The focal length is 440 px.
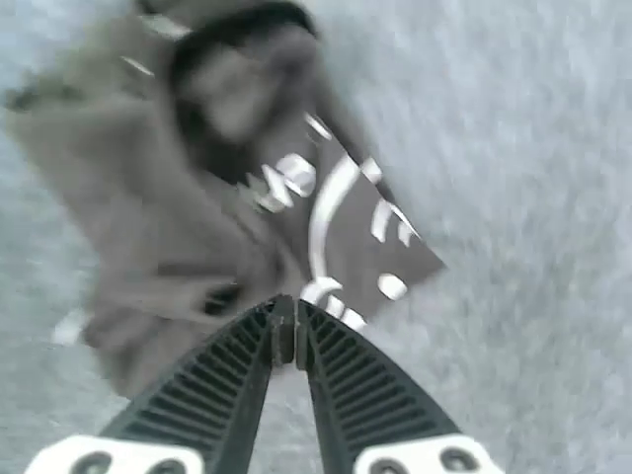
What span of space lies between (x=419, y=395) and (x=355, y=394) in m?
0.013

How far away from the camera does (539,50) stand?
19.1 centimetres

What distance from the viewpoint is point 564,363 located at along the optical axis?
0.244 meters

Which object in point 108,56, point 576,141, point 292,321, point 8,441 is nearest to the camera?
point 292,321

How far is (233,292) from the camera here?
187mm

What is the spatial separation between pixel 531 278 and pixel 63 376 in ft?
0.785

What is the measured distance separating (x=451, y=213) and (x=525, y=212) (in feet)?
0.119

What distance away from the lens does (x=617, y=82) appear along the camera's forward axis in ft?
0.650

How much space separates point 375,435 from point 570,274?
7.31 inches

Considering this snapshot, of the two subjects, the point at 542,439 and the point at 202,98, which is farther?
the point at 542,439

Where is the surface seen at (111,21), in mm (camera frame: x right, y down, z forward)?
(-83, -84, 174)

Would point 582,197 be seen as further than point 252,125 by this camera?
Yes

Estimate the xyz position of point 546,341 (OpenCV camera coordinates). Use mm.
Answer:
(118, 55, 238)

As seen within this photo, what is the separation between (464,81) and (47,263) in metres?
0.202

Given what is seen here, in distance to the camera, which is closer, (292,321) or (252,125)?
(292,321)

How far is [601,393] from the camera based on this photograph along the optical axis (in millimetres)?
252

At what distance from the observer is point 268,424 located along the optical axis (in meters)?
0.241

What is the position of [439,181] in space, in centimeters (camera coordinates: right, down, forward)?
(5.3, -2.6, 20.6)

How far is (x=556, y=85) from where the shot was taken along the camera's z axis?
0.196m

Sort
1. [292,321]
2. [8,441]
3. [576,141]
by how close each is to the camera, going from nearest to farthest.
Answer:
[292,321], [576,141], [8,441]

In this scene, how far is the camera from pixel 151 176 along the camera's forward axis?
18.5 centimetres

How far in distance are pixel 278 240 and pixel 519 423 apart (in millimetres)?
178

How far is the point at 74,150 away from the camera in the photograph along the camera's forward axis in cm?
17.8
